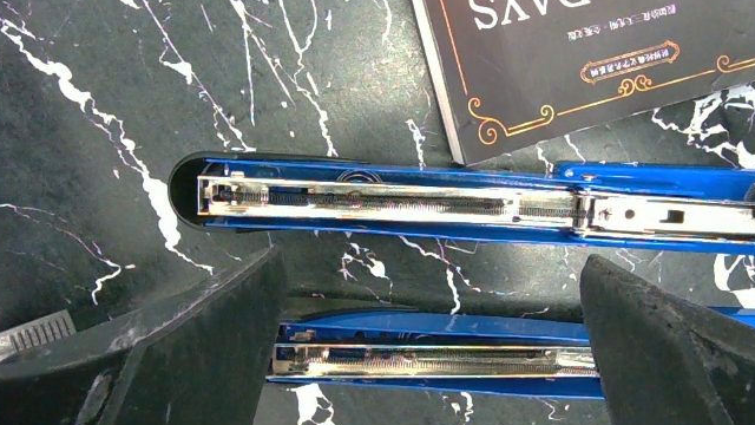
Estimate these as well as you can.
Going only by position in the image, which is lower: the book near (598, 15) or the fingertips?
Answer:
The fingertips.
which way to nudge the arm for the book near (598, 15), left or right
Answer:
Right.
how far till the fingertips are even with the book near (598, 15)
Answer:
3.4 inches.
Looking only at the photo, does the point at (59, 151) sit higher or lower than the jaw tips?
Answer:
Higher.
